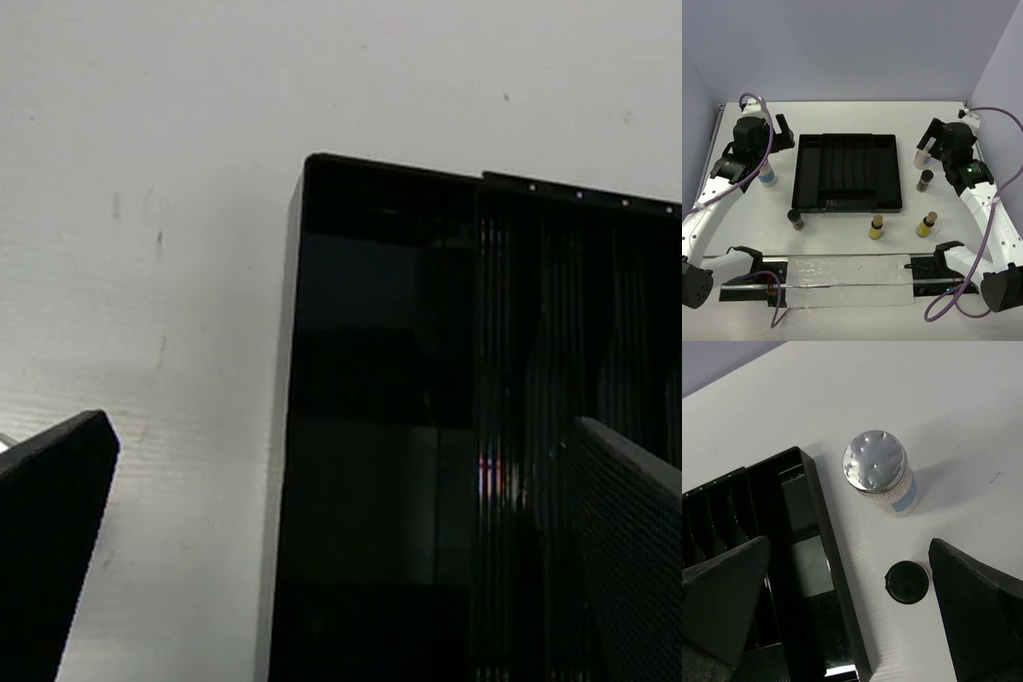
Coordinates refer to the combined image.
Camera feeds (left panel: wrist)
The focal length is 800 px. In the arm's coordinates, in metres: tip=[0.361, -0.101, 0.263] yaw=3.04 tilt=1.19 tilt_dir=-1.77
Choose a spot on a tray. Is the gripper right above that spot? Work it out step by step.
Tray: at (381, 495)
Spot straight below the gripper: (233, 522)
Gap right in the image: about 0.072 m
Gap up in the image: about 0.015 m
Image right, in the arm's axes = (cos(yaw), sin(yaw)) = (cos(3.04), sin(3.04)) = (-0.995, 0.101)
Image up, in the arm's axes = (-sin(yaw), cos(yaw)) = (-0.101, -0.995)
Move = gap right * image right + gap up * image up = 0.072 * (-0.995, 0.101) + 0.015 * (-0.101, -0.995) = (-0.073, -0.008) m
New position = tip + move = (0.361, -0.101) + (-0.073, -0.008) = (0.288, -0.109) m
Length of the move = sqrt((-0.073)^2 + (-0.008)^2) = 0.073 m
Lined up (within 0.02 m)? 0.073 >= 0.02, so no
